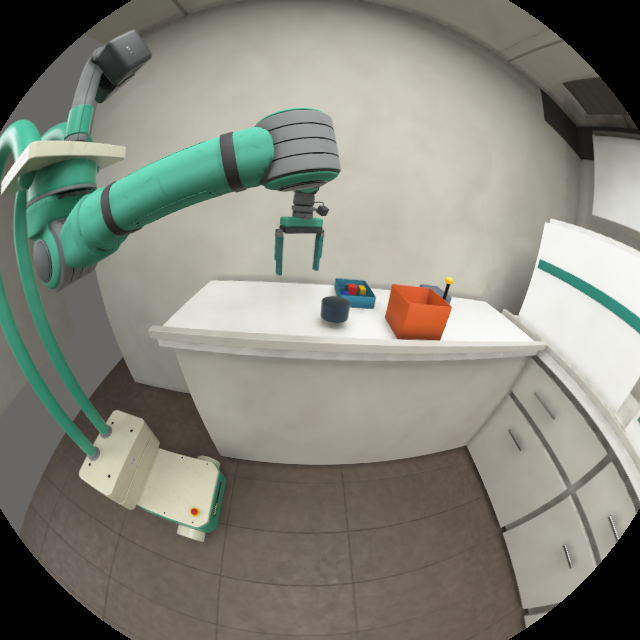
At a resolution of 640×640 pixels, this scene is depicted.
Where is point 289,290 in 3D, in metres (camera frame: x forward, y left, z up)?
(0.942, 0.130, 0.126)

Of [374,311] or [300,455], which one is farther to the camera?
[300,455]

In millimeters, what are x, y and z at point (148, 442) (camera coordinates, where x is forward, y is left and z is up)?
(746, 834, -596)

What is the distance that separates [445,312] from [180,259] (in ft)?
3.931

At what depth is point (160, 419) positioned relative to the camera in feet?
3.868

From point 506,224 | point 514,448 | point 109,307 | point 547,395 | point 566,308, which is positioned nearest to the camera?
point 566,308

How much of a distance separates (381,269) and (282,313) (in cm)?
56.8

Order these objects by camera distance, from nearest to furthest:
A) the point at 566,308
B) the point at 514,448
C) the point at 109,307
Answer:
the point at 566,308 < the point at 514,448 < the point at 109,307

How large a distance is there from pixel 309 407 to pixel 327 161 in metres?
0.790

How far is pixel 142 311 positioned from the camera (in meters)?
1.102

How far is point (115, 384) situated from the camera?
4.311 ft

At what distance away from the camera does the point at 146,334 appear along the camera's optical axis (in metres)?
1.183

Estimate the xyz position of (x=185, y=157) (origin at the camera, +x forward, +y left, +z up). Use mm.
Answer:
(173, 152, 183)

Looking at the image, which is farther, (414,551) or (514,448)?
(514,448)

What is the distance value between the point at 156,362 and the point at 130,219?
1.521 m

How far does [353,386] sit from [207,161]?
2.456 ft

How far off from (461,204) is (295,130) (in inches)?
43.04

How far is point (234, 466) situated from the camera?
1024mm

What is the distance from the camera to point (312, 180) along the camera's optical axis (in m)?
0.227

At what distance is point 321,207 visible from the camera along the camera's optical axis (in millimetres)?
549

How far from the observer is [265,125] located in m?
0.179

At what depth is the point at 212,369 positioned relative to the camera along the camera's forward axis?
0.707 meters

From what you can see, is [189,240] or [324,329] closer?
[324,329]
